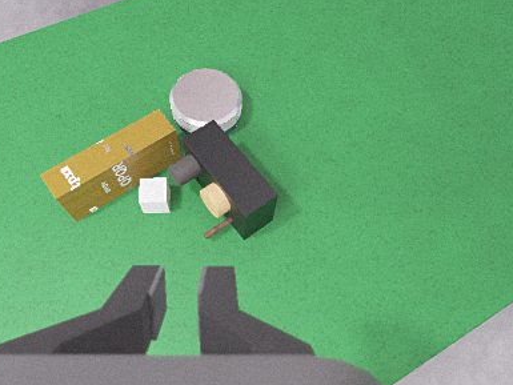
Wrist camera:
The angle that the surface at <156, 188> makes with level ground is 0°.
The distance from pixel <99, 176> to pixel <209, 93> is 0.164 m.
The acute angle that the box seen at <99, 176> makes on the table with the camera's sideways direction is 37°.
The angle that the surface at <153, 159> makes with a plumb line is 0°.
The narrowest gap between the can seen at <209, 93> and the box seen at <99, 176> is 0.020 m.
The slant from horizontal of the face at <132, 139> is 0°.
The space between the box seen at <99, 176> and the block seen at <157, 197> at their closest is 0.010 m.
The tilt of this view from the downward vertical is 27°.
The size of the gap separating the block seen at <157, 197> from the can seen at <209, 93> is 0.072 m.
